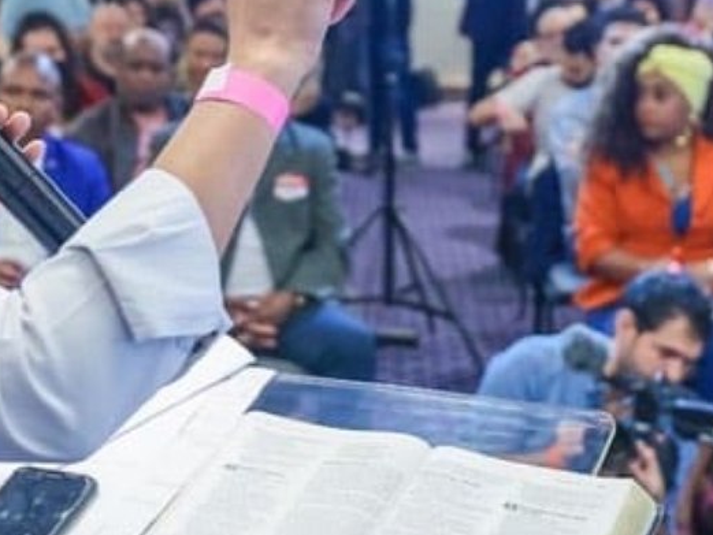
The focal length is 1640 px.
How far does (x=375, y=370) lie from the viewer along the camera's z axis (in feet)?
13.7

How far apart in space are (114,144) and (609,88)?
1230 millimetres

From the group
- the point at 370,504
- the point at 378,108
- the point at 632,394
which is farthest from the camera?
the point at 378,108

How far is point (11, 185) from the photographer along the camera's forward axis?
0.98 metres

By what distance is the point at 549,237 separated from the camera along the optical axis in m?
4.18

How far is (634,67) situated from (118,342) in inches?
129

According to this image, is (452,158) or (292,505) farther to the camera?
(452,158)

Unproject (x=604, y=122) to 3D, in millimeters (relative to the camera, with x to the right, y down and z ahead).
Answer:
(576, -340, 3921)

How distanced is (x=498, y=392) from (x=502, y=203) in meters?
2.35

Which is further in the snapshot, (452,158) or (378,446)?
(452,158)

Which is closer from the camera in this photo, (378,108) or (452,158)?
(378,108)

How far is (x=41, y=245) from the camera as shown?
992 millimetres

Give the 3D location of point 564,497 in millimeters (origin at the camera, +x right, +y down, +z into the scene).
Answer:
(139, 155, 1132)

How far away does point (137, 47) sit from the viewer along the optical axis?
4.13m

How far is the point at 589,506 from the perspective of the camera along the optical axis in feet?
3.68

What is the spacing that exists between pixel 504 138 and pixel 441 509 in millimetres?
4602

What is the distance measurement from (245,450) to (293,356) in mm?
2451

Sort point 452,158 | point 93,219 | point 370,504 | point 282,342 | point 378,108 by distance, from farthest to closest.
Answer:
point 452,158 → point 378,108 → point 282,342 → point 370,504 → point 93,219

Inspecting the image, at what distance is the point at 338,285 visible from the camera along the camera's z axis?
3.88m

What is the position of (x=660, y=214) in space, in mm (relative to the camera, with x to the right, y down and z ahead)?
(687, -122, 3829)

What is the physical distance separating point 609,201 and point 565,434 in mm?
2623

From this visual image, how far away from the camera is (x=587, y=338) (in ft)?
10.4

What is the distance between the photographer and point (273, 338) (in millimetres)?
3644
